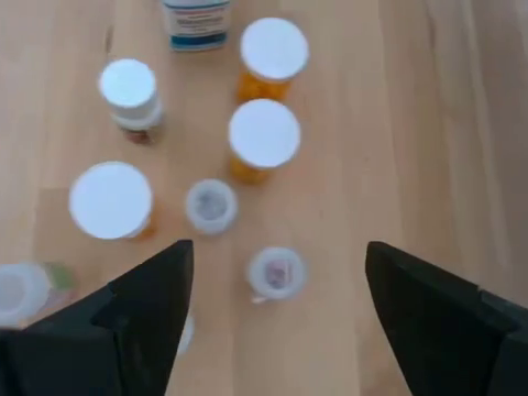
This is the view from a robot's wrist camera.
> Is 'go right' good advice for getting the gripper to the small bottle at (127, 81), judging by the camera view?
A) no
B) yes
A)
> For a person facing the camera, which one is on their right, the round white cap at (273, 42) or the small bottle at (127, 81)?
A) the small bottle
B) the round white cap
A)
